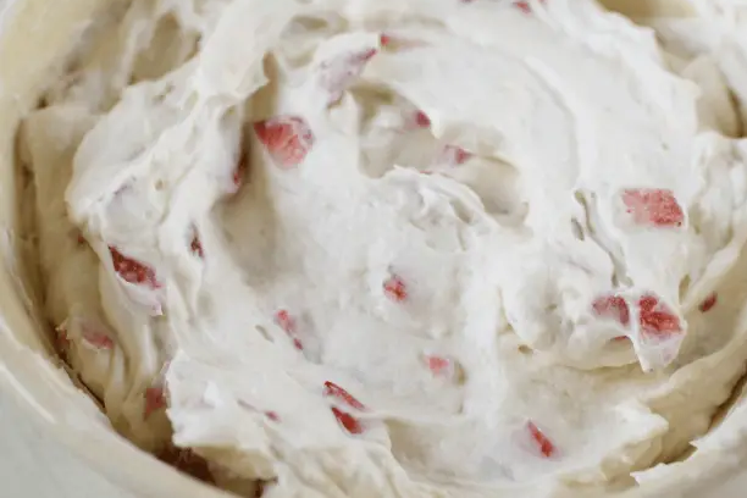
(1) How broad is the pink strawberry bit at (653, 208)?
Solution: 0.3 inches
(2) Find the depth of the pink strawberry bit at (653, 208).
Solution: 11.9 inches
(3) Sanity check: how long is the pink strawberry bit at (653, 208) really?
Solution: 0.6 inches
